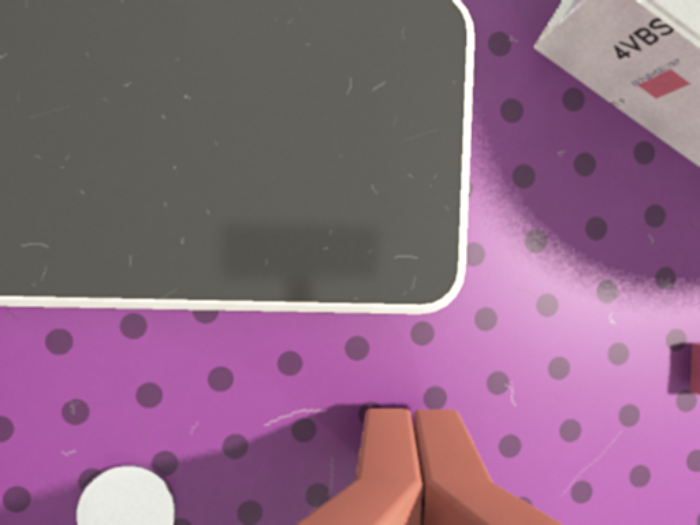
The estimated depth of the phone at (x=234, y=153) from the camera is 8.9 centimetres.
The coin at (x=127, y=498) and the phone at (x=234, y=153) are 7.6 centimetres apart.
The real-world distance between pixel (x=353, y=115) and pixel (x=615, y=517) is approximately 11.4 centimetres.
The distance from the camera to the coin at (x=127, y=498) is 9.4 centimetres.
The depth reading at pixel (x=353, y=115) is 9.1 centimetres.
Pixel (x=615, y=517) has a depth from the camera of 10.8 centimetres.
